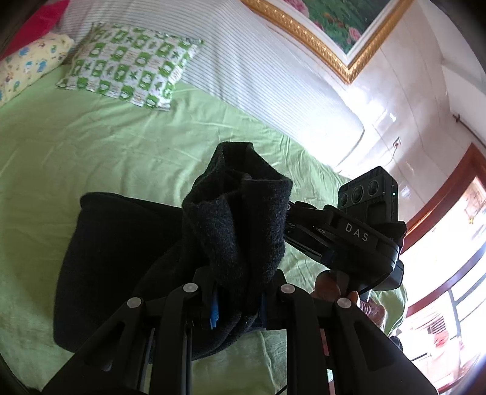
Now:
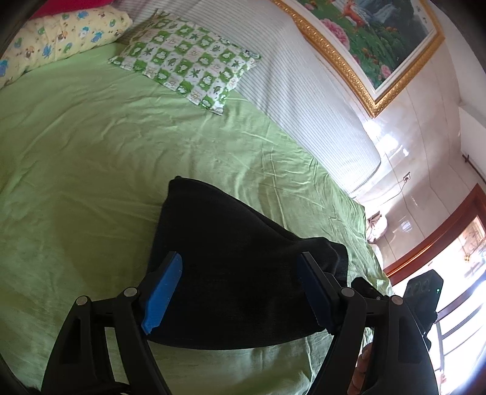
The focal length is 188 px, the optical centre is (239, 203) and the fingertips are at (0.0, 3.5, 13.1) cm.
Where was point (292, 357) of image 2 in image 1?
[247, 371]
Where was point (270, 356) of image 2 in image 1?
[218, 370]
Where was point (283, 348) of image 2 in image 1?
[234, 361]
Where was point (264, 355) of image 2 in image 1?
[210, 369]
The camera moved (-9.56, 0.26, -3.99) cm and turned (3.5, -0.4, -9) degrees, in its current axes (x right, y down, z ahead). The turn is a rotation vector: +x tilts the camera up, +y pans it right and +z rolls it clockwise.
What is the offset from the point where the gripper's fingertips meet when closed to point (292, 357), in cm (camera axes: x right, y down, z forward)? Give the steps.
Same point in image 1: (247, 371)
Lens distortion: too large to triangulate
Depth by eye ≈ 17.3 cm
Right of the camera ≈ 6.8 cm
Down from the camera ≈ 19.7 cm
From the fingertips = (right, down, depth) - fingertips = (6.8, 19.7, 17.3) - (0.0, 3.5, 13.1) = (6.8, 16.2, 4.2) cm
Is that point where the fingertips would close? no
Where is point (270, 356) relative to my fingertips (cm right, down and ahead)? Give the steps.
Same point in image 1: (218, 370)
Lens distortion: too large to triangulate
Depth by eye ≈ 16.4 cm
Right of the camera ≈ 3.6 cm
Down from the camera ≈ 18.0 cm
From the fingertips = (right, down, depth) - fingertips = (3.6, 18.0, 16.4) - (0.0, 3.5, 13.1) = (3.6, 14.5, 3.3) cm
Is that point where the fingertips would close? no
